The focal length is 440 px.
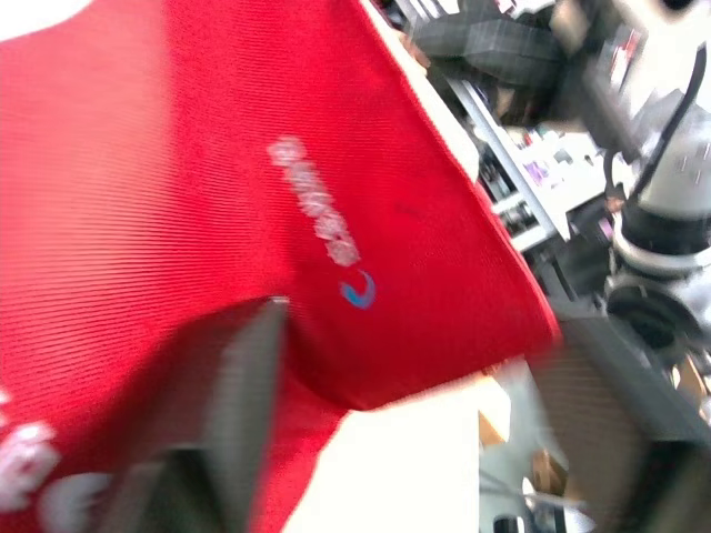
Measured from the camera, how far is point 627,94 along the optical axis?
0.17m

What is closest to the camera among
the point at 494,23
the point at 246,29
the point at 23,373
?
the point at 23,373

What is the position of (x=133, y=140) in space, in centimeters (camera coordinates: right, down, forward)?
(-4.2, -2.4, 8.1)

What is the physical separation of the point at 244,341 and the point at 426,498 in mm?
160

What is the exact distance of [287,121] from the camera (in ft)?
0.31

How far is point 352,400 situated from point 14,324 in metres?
0.07

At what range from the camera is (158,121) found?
0.09 m

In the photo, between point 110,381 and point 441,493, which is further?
point 441,493

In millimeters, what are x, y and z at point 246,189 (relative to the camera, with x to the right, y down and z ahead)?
(-24, -17, 95)

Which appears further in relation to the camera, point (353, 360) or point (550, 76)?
point (550, 76)

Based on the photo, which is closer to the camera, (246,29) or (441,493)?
(246,29)

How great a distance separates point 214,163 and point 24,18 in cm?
4.4

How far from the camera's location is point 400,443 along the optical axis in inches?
7.73

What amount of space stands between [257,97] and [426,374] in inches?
2.79

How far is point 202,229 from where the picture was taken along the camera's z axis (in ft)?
0.28

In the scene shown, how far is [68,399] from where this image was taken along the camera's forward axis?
0.216ft

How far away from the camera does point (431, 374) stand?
94 mm

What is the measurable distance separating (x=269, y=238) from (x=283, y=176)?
1.4cm

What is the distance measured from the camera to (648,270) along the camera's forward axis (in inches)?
12.00

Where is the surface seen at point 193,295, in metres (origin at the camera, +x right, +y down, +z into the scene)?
(-0.031, 0.005, 0.083)

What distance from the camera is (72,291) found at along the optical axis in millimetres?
67

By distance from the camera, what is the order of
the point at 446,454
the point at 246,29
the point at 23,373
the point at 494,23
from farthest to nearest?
the point at 446,454 > the point at 494,23 > the point at 246,29 > the point at 23,373
